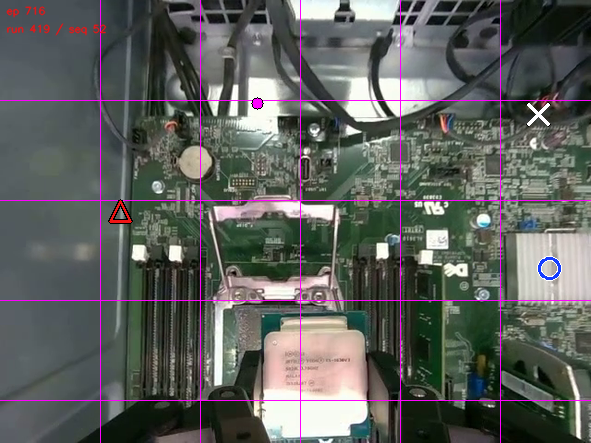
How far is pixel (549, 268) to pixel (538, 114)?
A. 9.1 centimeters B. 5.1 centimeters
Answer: A
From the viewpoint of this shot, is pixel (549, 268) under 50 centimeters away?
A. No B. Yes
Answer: B
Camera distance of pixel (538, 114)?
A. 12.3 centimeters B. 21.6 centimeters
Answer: B
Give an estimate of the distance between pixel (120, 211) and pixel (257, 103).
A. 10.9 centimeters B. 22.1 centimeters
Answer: A
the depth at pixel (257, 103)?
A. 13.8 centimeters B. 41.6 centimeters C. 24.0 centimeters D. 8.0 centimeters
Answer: C
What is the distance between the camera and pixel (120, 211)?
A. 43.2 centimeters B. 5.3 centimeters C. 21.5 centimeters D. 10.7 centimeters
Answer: C
